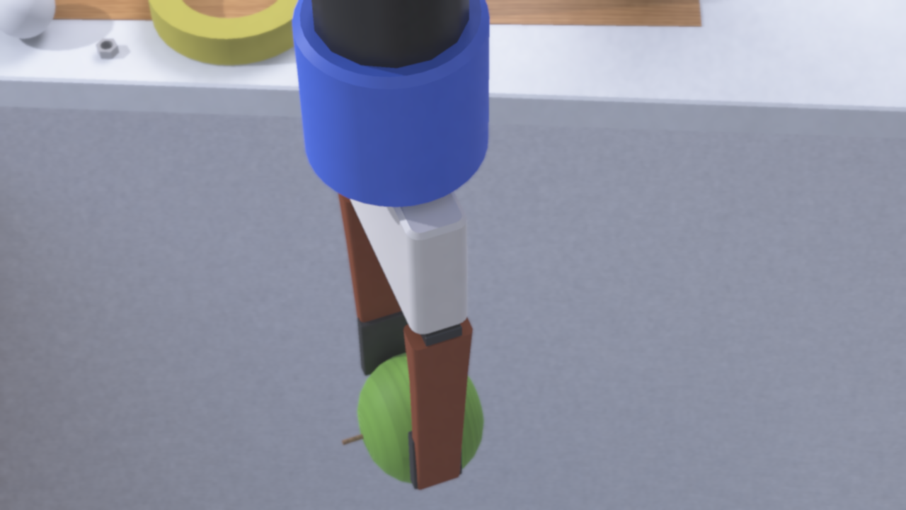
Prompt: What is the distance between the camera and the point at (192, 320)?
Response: Measured from the camera, the point at (192, 320) is 2.23 m away.

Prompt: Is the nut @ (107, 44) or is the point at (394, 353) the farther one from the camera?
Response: Out of the nut @ (107, 44) and the point at (394, 353), the one further from the camera is the nut @ (107, 44).

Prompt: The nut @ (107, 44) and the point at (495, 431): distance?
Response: Going straight from the nut @ (107, 44) to the point at (495, 431) covers 1.03 m.

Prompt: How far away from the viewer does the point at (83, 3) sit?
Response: The point at (83, 3) sits 1.22 m from the camera.

